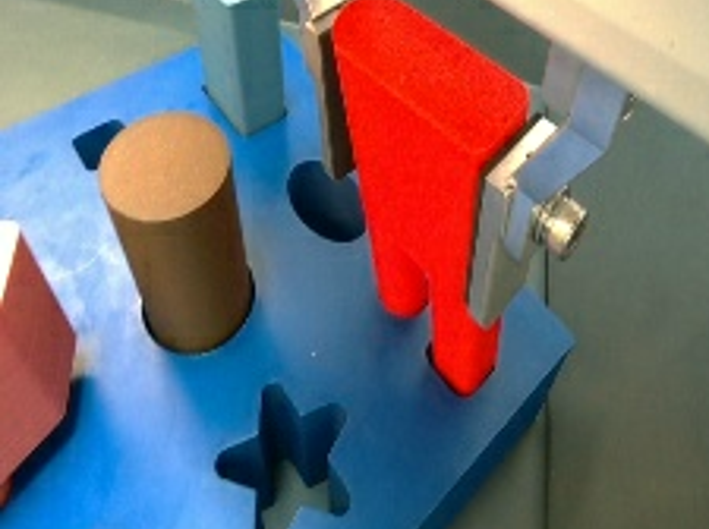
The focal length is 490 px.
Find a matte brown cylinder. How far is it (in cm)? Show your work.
Location: (165, 181)
Endpoints: (126, 251), (236, 214)
Size in the image = √((236 - 126)² + (251 - 214)²) = 116 px
Actual size ≈ 3.6 cm
Distance from the camera = focal length × actual size / size in the image = 490 × 3.6 / 116 = 15.2 cm
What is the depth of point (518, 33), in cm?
35.0
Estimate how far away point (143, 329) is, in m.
0.187
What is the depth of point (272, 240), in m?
0.214
